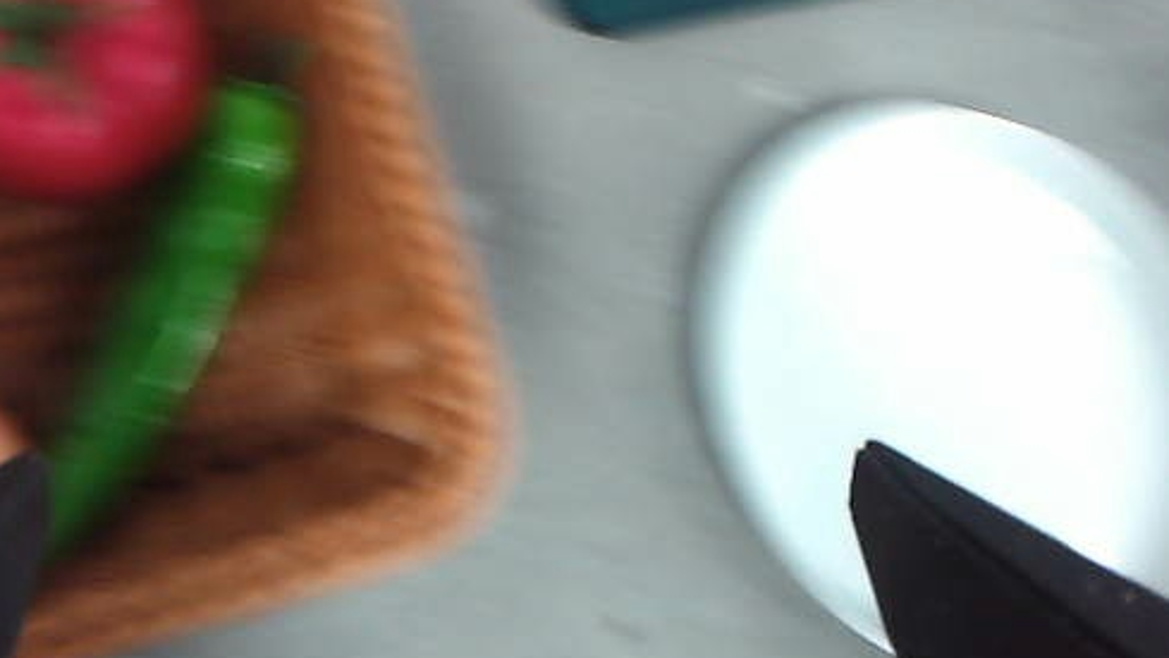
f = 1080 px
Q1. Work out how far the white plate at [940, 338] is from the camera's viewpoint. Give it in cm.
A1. That's 37.2 centimeters.

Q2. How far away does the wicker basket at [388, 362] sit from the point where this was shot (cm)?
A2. The wicker basket at [388, 362] sits about 30.2 centimeters away.

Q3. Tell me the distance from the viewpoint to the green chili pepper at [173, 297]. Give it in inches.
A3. Looks like 11.7 inches.

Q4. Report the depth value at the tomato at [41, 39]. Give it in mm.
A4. I'd say 274 millimeters.

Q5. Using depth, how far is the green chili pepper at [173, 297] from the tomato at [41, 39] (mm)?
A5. approx 75 millimeters

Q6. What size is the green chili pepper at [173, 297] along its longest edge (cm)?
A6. close to 13.8 centimeters

